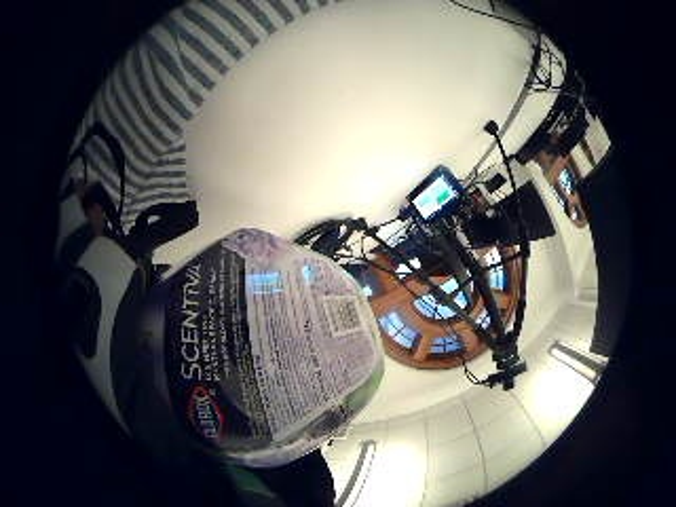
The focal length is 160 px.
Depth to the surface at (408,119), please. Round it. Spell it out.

sixteen centimetres

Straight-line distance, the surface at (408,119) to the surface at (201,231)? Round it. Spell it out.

twenty-eight centimetres

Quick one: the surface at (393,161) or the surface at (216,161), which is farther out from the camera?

the surface at (393,161)

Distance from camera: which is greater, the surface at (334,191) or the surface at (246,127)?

the surface at (334,191)

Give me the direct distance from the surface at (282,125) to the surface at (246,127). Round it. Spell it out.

three centimetres

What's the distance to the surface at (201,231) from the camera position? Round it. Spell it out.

fourteen centimetres

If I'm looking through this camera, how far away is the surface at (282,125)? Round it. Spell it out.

ten centimetres

